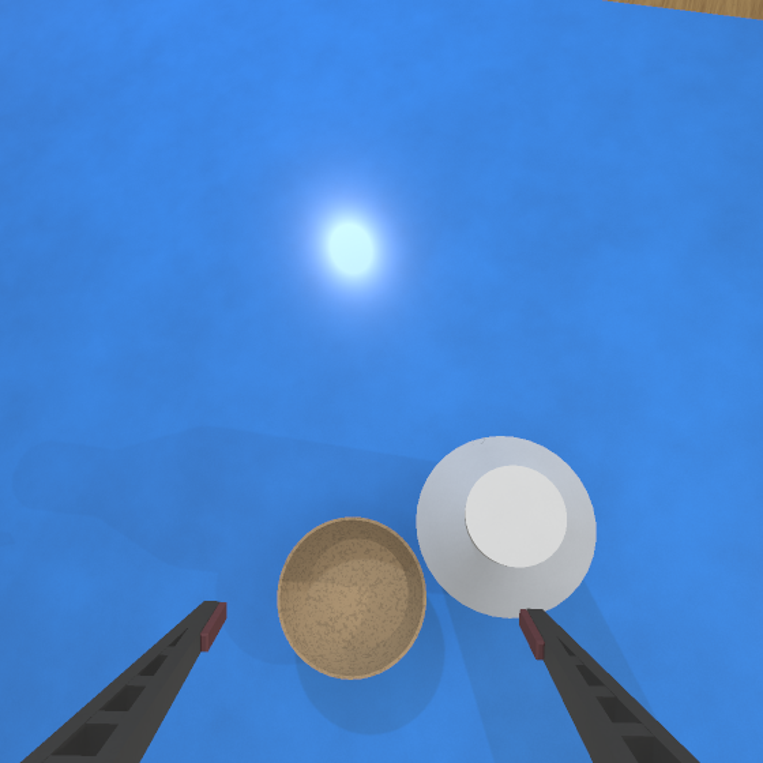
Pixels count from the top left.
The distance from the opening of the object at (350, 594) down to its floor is 19 mm.
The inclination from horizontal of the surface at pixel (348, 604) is 0 degrees.
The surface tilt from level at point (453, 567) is 53 degrees.
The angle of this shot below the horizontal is 71 degrees.
